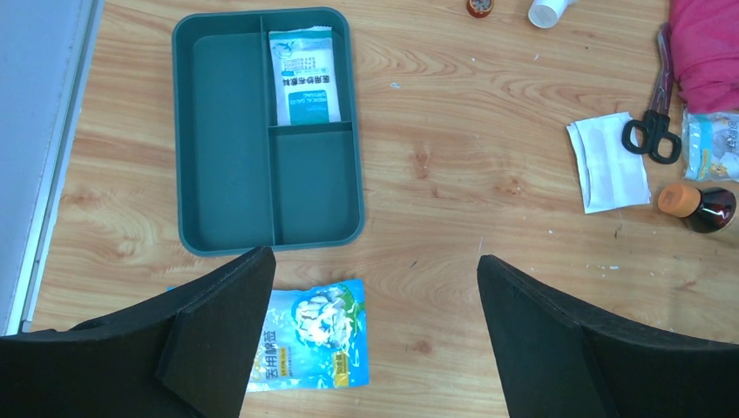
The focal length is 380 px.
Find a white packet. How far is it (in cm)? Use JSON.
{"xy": [301, 47], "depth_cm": 35.6}
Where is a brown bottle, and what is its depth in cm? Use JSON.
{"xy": [704, 206], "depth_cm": 32.8}
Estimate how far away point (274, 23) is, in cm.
34.9
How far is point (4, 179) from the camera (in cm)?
32.8
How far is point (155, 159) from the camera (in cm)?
34.5
